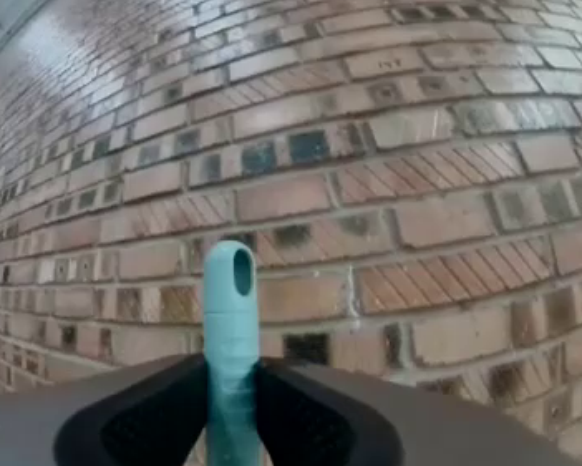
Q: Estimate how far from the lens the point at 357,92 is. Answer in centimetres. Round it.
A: approximately 32 centimetres
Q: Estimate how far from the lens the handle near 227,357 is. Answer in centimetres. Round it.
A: approximately 10 centimetres
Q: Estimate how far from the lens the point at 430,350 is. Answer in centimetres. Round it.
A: approximately 23 centimetres
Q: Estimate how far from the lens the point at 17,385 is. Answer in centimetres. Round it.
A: approximately 28 centimetres
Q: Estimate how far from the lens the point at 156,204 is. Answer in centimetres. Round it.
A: approximately 32 centimetres
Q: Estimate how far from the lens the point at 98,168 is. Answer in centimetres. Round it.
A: approximately 37 centimetres
